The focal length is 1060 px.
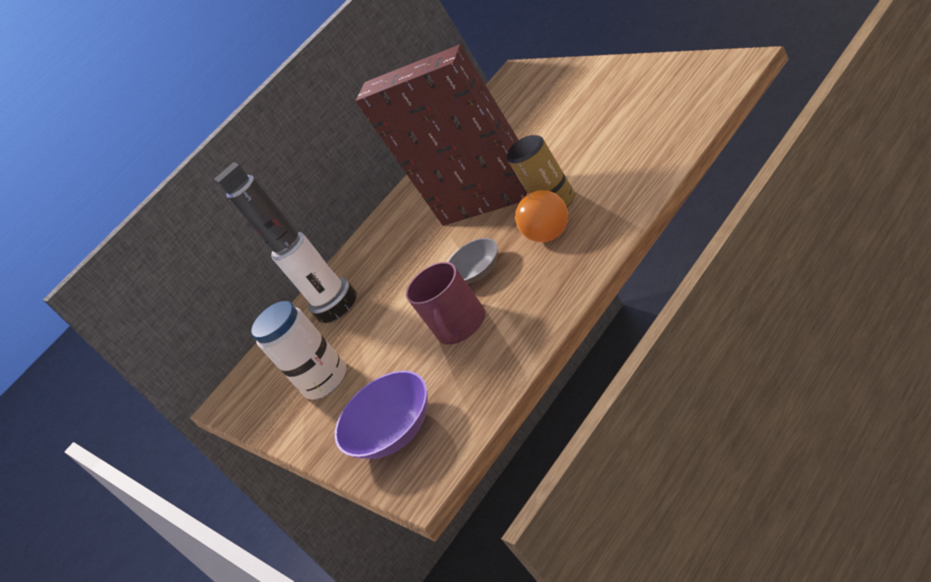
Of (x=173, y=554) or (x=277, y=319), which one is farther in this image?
(x=173, y=554)

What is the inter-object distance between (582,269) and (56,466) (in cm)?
271.6

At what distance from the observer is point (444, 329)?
1549 mm

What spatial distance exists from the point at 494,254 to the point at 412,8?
2.405ft

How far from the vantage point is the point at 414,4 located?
86.63 inches

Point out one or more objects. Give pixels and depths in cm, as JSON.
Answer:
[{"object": "block", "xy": [231, 178], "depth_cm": 169.4}, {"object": "bowl", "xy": [476, 259], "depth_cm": 174.0}]

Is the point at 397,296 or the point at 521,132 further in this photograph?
the point at 521,132

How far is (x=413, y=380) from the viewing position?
60.68 inches

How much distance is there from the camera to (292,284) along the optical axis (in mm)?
2095

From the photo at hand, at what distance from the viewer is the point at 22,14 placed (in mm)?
4214

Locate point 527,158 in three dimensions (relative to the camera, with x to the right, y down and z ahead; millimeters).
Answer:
(97, -207, 1655)

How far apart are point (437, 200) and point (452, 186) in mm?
45

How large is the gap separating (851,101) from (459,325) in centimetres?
63.1

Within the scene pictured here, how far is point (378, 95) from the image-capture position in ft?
5.609

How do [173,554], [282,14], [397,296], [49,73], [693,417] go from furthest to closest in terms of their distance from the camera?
[282,14] > [49,73] > [173,554] > [397,296] > [693,417]

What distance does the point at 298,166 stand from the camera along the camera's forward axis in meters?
2.069

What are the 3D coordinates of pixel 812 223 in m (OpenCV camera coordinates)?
(0.452, -0.088, 1.382)

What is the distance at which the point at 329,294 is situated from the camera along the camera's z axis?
1.813m
